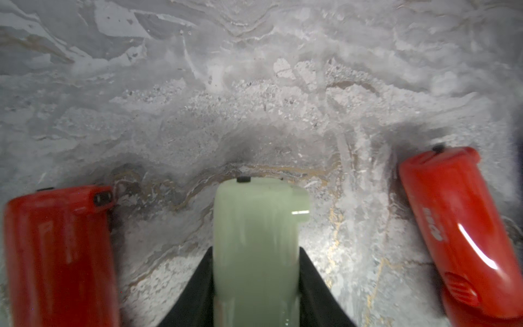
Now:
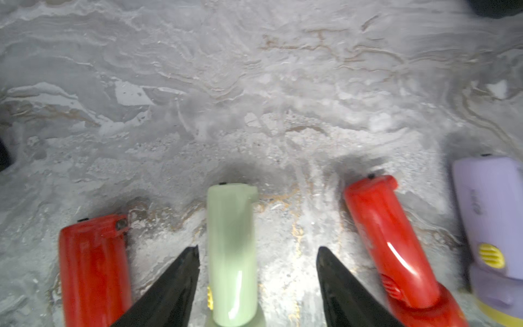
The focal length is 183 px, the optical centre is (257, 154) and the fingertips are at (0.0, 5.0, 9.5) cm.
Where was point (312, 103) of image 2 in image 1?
[362, 52]
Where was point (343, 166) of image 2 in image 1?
[395, 136]
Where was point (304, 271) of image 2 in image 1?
[343, 265]
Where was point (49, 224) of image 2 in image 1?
[1, 196]
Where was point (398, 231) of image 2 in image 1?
[481, 220]
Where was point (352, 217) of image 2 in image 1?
[410, 200]
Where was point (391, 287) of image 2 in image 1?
[465, 290]
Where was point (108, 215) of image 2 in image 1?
[84, 185]
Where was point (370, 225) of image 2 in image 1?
[442, 210]
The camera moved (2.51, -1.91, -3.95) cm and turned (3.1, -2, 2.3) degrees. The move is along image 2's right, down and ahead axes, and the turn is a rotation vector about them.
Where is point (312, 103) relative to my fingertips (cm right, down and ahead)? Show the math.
Same point in image 1: (362, 52)
Lens distortion: small
Corrected for the turn = (362, 52) rotated by (-3.1, 2, -2.3) degrees = (363, 59)
Disparity in x = 363 - 312 = 51 px
Pixels from centre = 363 - 257 = 106 px
Depth = (focal length × move right - pixels from centre × move ahead) / disparity = (183 × 2.51 - 106 × (-3.95)) / 51 = (459.33 - (-418.7)) / 51 = 878.03 / 51 = 17.2 cm
Right of the camera ≈ 5.2 cm
Down from the camera ≈ -4.5 cm
Offset = (right, down, depth) - fingertips = (5.2, -4.5, 17.2) - (0.0, 5.0, 9.5) = (5.2, -9.5, 7.7) cm
Between the fingers? no
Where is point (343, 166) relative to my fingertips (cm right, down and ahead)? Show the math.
Same point in image 1: (395, 136)
Lens distortion: small
Corrected for the turn = (395, 136) rotated by (-3.1, 2, -2.3) degrees = (404, 140)
Disparity in x = 404 - 343 = 61 px
Pixels from centre = 404 - 257 = 147 px
Depth = (focal length × move right - pixels from centre × move ahead) / disparity = (183 × 2.51 - 147 × (-3.95)) / 61 = (459.33 - (-580.65)) / 61 = 1039.98 / 61 = 17.0 cm
Right of the camera = (x - centre x) × depth / focal length = (343 - 257) × 17.0 / 183 = 8.0 cm
Down from the camera = (y - centre y) × depth / focal length = (166 - 154) × 17.0 / 183 = 1.1 cm
Offset = (right, down, depth) - fingertips = (8.0, 1.1, 17.0) - (0.0, 5.0, 9.5) = (8.0, -3.9, 7.5) cm
Between the fingers? no
